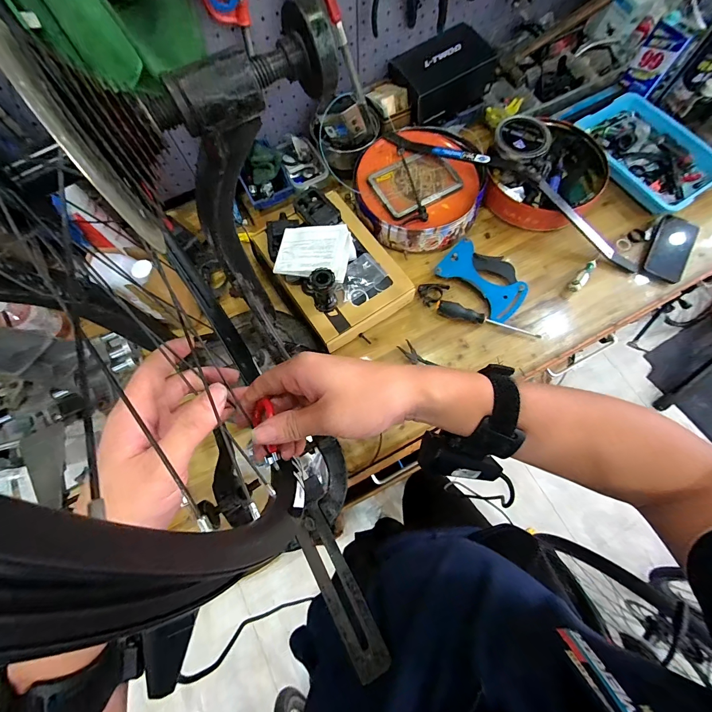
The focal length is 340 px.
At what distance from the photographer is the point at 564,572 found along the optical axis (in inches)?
16.26

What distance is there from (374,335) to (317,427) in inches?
19.51

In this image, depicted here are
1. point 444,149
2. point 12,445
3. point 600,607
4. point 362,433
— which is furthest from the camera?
point 600,607

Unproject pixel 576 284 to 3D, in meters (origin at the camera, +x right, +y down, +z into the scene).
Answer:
(0.480, -0.155, 0.733)

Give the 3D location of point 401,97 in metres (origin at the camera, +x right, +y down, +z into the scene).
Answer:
(0.106, -0.609, 0.793)

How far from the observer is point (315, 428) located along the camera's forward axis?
0.24m

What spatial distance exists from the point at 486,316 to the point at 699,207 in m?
0.76

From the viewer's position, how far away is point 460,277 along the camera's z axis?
2.423 ft

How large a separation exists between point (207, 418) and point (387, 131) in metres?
0.83

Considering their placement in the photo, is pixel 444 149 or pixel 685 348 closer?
pixel 444 149

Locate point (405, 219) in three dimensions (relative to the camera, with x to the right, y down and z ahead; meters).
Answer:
(0.105, -0.289, 0.715)

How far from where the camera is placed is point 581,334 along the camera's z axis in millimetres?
729

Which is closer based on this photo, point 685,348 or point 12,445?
point 12,445

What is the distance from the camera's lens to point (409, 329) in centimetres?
71.9

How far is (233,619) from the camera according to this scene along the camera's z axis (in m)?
1.24

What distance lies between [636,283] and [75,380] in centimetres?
114.6

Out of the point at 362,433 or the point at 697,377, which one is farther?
the point at 697,377

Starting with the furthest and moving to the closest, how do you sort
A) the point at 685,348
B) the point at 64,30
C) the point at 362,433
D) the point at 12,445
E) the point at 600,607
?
the point at 685,348, the point at 600,607, the point at 12,445, the point at 64,30, the point at 362,433

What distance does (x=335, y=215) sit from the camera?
28.62 inches

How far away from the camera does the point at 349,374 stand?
0.787 ft

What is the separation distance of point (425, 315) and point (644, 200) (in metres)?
0.59

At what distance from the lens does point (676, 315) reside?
1.54 m

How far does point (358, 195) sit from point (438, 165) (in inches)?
7.74
